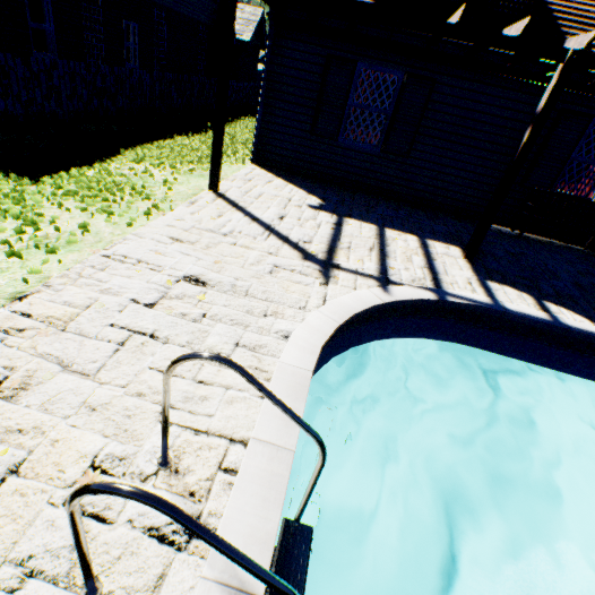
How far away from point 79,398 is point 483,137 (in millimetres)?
9370

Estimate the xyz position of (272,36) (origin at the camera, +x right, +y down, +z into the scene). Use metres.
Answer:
(-0.58, -5.62, 8.22)

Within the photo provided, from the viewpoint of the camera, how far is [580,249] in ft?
29.8

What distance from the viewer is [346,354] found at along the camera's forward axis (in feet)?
15.4

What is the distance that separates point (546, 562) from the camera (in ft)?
15.5

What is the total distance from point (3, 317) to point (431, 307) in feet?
15.5

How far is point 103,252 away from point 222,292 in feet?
4.84

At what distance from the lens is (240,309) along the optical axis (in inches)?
145

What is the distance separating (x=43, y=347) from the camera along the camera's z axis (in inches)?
104

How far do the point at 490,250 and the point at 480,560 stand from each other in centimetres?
534

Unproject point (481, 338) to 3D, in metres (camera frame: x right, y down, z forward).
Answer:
(2.62, 0.61, 5.29)

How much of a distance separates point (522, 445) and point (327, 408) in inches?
137

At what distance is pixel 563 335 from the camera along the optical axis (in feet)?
16.6

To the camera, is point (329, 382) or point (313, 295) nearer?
point (313, 295)

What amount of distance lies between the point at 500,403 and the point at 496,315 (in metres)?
1.65

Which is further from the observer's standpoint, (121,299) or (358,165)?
(358,165)

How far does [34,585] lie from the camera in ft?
4.81

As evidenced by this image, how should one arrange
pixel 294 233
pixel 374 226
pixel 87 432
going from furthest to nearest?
pixel 374 226 > pixel 294 233 > pixel 87 432

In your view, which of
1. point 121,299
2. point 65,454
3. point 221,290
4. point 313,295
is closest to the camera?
point 65,454

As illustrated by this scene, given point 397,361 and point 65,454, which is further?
point 397,361

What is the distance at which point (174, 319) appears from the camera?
130 inches

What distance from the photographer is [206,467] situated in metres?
2.13

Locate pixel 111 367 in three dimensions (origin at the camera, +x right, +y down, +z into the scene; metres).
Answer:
(-1.41, 0.53, 2.64)
